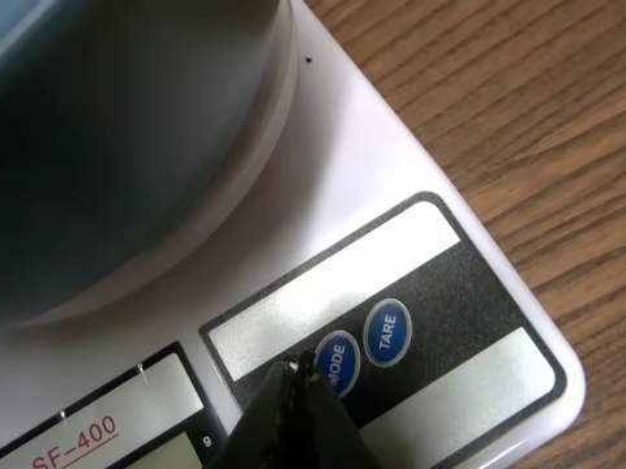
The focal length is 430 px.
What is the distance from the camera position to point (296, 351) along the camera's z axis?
10.1 cm

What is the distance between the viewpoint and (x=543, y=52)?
0.456ft

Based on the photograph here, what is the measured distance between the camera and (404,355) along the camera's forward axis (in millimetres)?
99

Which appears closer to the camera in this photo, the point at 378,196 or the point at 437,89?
the point at 378,196

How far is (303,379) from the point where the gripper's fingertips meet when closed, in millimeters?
9

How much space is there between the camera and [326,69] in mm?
121

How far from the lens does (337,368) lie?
99mm

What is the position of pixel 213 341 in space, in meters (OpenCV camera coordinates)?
(-0.024, 0.026, 0.102)

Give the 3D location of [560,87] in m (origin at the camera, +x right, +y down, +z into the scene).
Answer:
(0.078, -0.046, 0.134)

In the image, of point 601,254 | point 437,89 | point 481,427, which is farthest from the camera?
point 437,89

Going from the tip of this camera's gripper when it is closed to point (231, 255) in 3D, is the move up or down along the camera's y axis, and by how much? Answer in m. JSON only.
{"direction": "up", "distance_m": 0.028}

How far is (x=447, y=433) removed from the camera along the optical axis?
95 millimetres

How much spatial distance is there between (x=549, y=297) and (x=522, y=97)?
0.209 ft

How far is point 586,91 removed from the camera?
0.132 m

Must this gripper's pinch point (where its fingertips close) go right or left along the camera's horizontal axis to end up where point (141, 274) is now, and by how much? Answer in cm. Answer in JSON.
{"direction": "left", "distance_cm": 3.9}

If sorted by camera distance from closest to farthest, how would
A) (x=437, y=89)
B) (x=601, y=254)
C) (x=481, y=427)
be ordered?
(x=481, y=427) → (x=601, y=254) → (x=437, y=89)

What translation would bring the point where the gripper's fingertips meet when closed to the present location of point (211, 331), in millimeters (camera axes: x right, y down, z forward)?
(-21, -10, 8)

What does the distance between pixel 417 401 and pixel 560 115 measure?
0.098 metres

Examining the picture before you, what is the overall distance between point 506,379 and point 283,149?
0.255 feet

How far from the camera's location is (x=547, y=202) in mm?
123

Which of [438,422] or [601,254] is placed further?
[601,254]

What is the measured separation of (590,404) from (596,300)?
27 mm

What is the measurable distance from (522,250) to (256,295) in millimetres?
75

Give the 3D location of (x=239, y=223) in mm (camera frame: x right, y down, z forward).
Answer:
(-19, -3, 109)

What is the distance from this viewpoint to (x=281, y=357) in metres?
0.101

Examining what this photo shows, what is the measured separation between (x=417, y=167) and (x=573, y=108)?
0.062 metres
